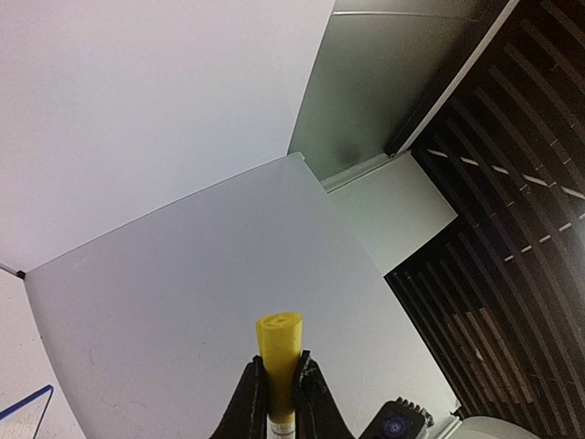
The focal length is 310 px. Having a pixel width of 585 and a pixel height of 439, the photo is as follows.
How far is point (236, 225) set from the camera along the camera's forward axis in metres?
0.90

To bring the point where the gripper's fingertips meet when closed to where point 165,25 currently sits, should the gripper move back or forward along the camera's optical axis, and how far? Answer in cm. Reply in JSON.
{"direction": "forward", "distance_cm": 31.7}

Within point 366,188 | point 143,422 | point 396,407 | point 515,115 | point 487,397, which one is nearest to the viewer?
point 396,407

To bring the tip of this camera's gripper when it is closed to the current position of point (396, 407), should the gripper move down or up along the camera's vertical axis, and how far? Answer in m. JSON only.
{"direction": "down", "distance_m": 0.082}

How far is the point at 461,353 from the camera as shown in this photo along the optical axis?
2090 millimetres

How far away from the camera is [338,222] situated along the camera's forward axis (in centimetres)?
96.2

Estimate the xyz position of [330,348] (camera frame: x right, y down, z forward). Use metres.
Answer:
(0.125, 0.367, 0.788)

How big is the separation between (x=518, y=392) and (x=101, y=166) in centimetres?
281.3

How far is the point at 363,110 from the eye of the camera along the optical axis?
1199 mm

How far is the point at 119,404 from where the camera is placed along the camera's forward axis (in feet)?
2.01

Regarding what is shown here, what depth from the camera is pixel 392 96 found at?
4.023ft

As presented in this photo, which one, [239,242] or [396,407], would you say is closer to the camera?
[396,407]

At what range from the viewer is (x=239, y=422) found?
0.190 feet

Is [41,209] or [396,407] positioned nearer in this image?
[396,407]

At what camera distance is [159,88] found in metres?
0.52

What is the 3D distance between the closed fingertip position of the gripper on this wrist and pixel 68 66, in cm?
50.6

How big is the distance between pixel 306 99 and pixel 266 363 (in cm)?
94.0

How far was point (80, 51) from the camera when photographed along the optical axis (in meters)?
0.35

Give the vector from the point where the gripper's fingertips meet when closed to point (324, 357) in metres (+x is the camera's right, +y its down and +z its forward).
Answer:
(0.108, 0.335, 0.683)

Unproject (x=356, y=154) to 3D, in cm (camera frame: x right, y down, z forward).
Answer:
(37.0, -30.9, 156.7)

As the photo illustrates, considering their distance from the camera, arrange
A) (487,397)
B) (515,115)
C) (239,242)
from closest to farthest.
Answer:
1. (239,242)
2. (515,115)
3. (487,397)

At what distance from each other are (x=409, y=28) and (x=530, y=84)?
757mm

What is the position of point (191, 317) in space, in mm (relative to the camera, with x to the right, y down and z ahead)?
(-244, 272, 760)

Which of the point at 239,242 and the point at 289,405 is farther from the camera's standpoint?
the point at 239,242

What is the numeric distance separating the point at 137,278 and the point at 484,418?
296.6 cm

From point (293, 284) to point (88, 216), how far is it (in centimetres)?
58.4

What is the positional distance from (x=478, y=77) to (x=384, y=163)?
2.499 ft
